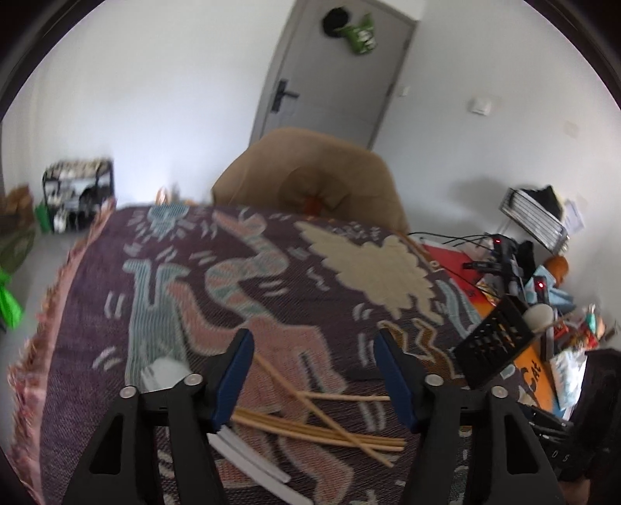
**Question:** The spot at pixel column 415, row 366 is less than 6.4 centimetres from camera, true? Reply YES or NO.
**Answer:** NO

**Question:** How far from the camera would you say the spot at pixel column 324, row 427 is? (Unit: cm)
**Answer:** 17.3 centimetres

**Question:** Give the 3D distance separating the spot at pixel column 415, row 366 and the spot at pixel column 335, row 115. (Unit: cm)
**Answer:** 164.5 centimetres

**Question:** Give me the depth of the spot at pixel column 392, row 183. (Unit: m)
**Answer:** 0.623 metres

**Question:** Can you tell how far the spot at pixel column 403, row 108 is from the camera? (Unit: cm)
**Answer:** 119.4 centimetres

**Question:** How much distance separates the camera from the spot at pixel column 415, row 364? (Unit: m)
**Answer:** 0.084 metres

